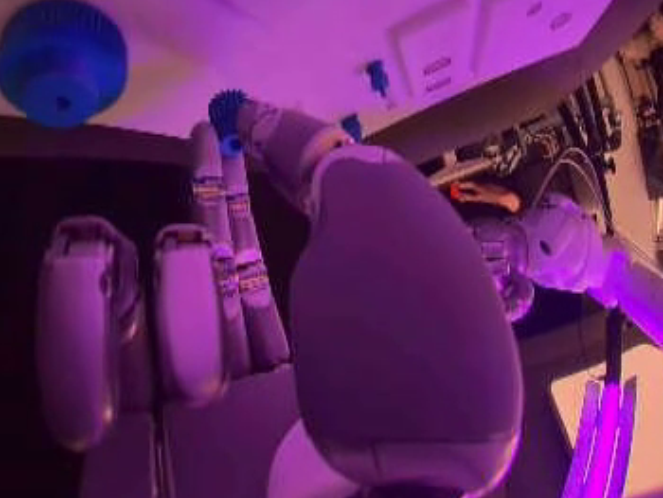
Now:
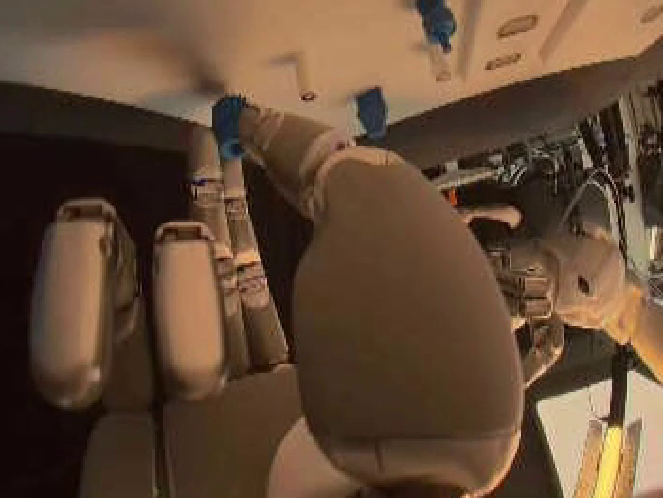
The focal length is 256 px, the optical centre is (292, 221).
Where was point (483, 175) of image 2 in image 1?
[482, 165]
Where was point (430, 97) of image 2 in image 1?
[396, 112]
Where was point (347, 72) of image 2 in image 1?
[330, 109]
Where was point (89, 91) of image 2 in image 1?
[173, 134]
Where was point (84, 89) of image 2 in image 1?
[170, 133]
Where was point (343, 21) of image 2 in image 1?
[323, 86]
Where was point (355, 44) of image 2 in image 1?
[332, 95]
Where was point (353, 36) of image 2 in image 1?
[330, 91]
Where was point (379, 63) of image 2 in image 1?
[351, 101]
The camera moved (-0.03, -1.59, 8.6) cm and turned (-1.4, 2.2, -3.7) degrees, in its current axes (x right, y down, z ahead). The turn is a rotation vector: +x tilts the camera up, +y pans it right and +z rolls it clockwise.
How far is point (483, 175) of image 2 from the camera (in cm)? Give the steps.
In image 1: (482, 165)
Lens distortion: too large to triangulate
Estimated depth: about 118.6 cm
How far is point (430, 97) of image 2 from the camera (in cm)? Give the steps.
In image 1: (396, 112)
Lens distortion: too large to triangulate
Estimated depth: about 19.0 cm
